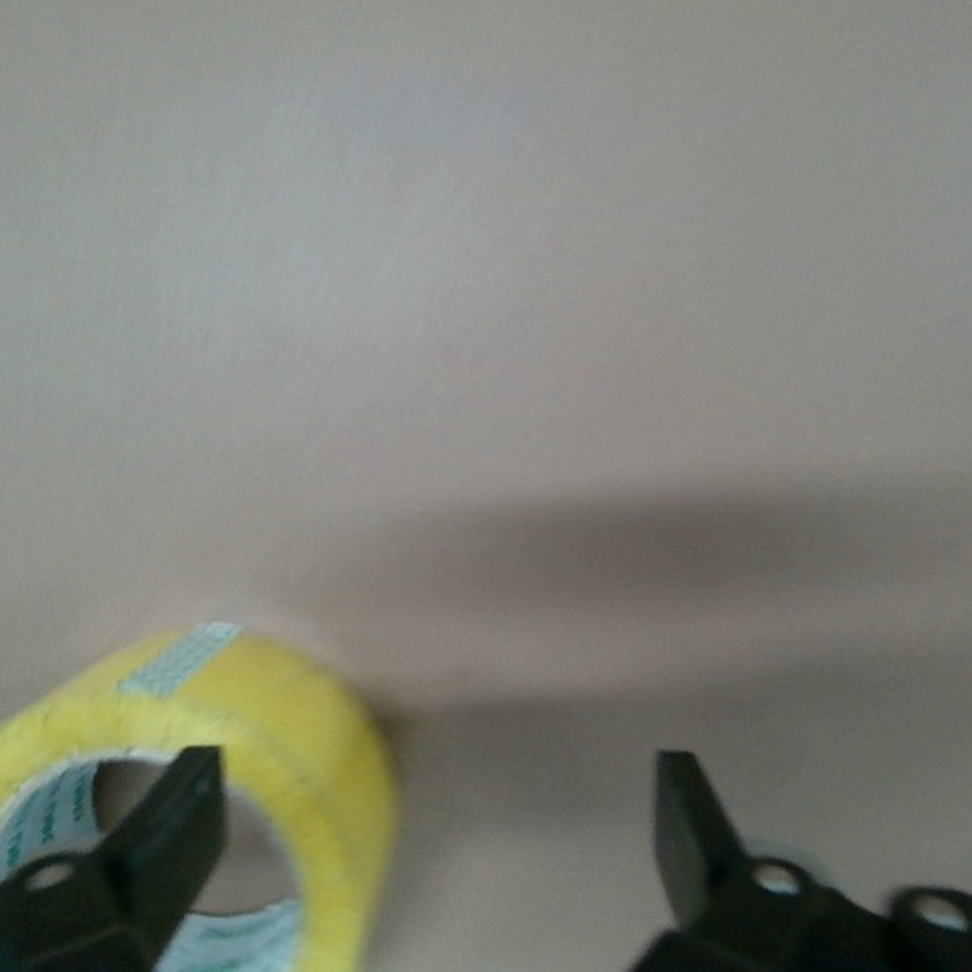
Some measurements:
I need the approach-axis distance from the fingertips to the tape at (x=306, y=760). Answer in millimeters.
About 26 millimeters.
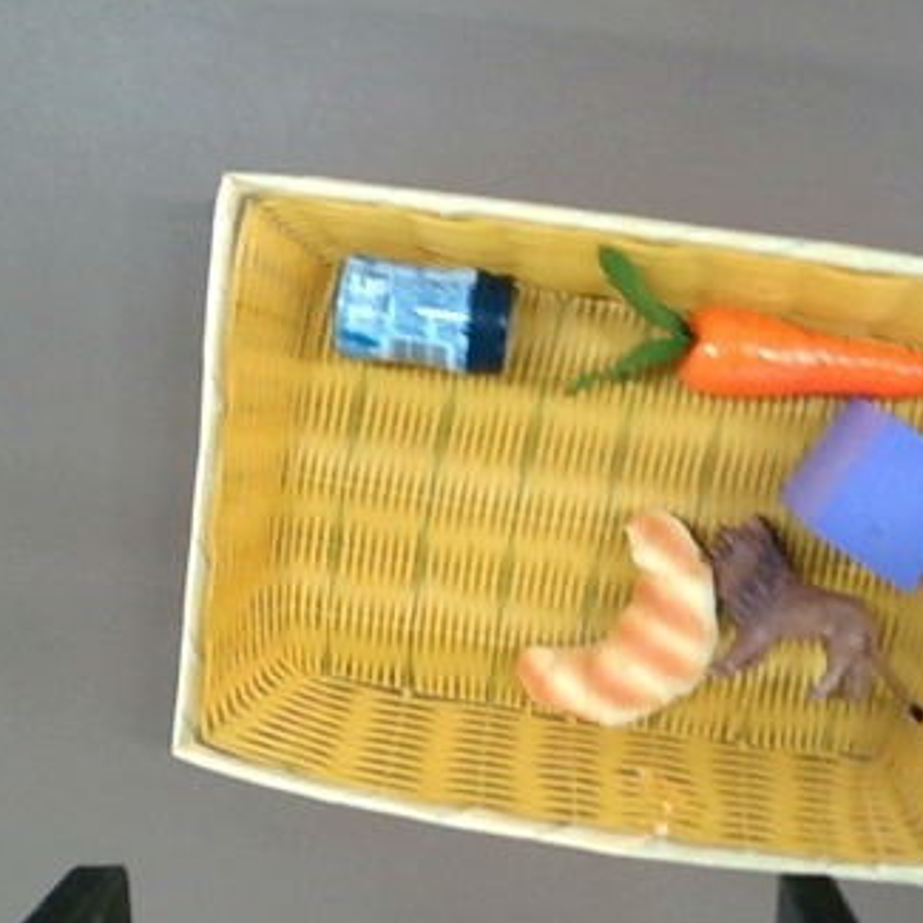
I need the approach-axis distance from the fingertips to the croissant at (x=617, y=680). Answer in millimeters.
About 368 millimeters.
